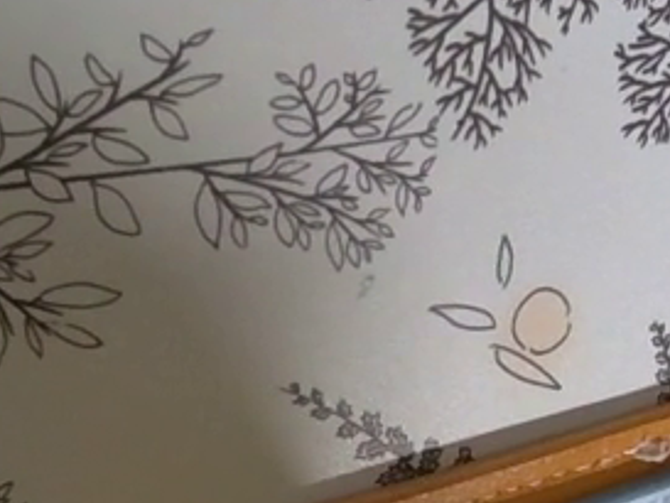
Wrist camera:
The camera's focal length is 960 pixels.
Q: how far away is the surface at column 501, row 266 from the surface at column 366, row 207
Give it in metres. Number only.
A: 0.017
Q: How far is the surface at column 271, row 300 from me, looking through this camera, in metres? Number only.
A: 0.086
Q: Is it more than 0.034 meters from the camera to the surface at column 180, row 60? (Y/N)
A: Y
Q: Is the gap between the camera and the surface at column 462, row 175 smaller than 0.072 meters? (Y/N)
A: N
Q: The surface at column 361, row 396 — depth, in metres? Number only.
A: 0.092
Q: Determine whether the surface at column 121, row 190 is located at a distance greater than 0.2 meters from the camera. (Y/N)
A: N
Q: What is the depth value of the surface at column 501, row 266, in metres? Number only.
A: 0.095
Q: Find the depth of the surface at column 366, row 207. Give it in metres. Number only.
A: 0.088
